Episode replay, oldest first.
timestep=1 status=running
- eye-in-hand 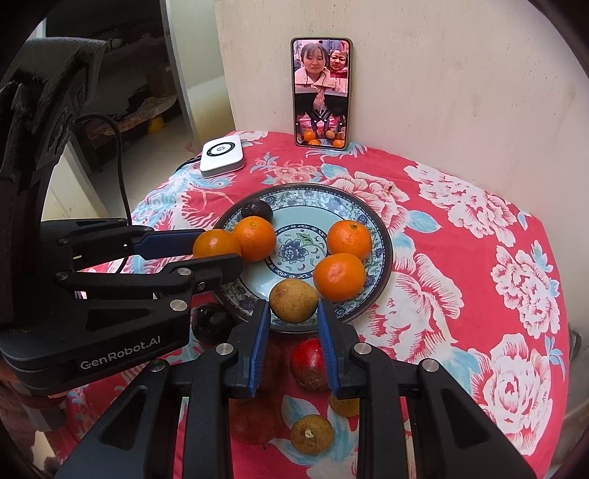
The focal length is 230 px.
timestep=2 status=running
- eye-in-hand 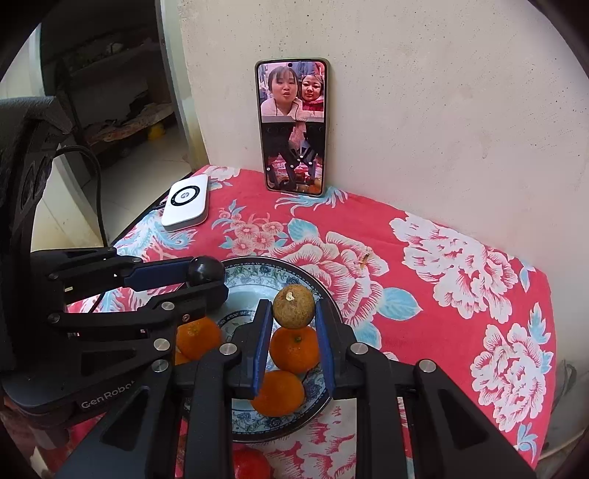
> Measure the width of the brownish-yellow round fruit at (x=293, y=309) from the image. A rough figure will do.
approximately 22 millimeters
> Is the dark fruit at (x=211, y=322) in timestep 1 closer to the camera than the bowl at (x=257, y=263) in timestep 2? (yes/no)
yes
